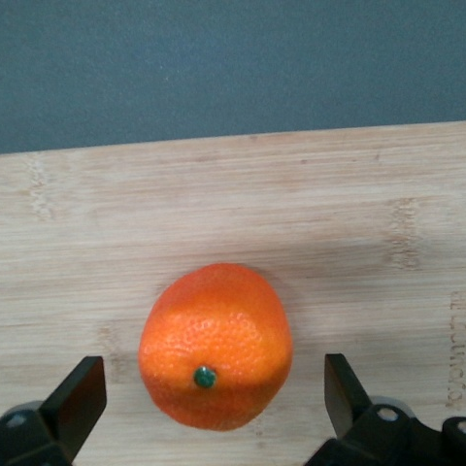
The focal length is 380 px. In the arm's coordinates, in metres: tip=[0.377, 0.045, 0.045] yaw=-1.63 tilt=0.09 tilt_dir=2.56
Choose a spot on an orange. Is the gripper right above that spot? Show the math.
Orange: pixel (216, 351)
Spot straight below the gripper: (216, 379)
Gap right in the image ~ 0.002 m
Gap up in the image ~ 0.020 m
Image right, in the arm's axes = (cos(yaw), sin(yaw)) = (cos(-1.63), sin(-1.63)) = (-0.059, -0.998)
Image up, in the arm's axes = (-sin(yaw), cos(yaw)) = (0.998, -0.059)
Move = gap right * image right + gap up * image up = 0.002 * (-0.059, -0.998) + 0.020 * (0.998, -0.059) = (0.020, -0.003) m
Goal = tip + move = (0.377, 0.045) + (0.020, -0.003) = (0.397, 0.042) m
Distance to move = sqrt(0.020**2 + (-0.003)**2) = 0.02022 m
Lined up (within 0.02 m)? 0.02022 >= 0.02, so no
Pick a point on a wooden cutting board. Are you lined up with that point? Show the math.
Wooden cutting board: pixel (378, 230)
Spot straight below the gripper: (216, 379)
Gap right in the image ~ 0.080 m
Gap up in the image ~ 0.059 m
Image right, in the arm's axes = (cos(yaw), sin(yaw)) = (cos(-1.63), sin(-1.63)) = (-0.059, -0.998)
Image up, in the arm's axes = (-sin(yaw), cos(yaw)) = (0.998, -0.059)
Move = gap right * image right + gap up * image up = 0.080 * (-0.059, -0.998) + 0.059 * (0.998, -0.059) = (0.054, -0.083) m
Goal = tip + move = (0.377, 0.045) + (0.054, -0.083) = (0.431, -0.038) m
Distance to move = sqrt(0.054**2 + (-0.083)**2) = 0.099 m
Lined up (within 0.02 m)? 0.099 >= 0.02, so no
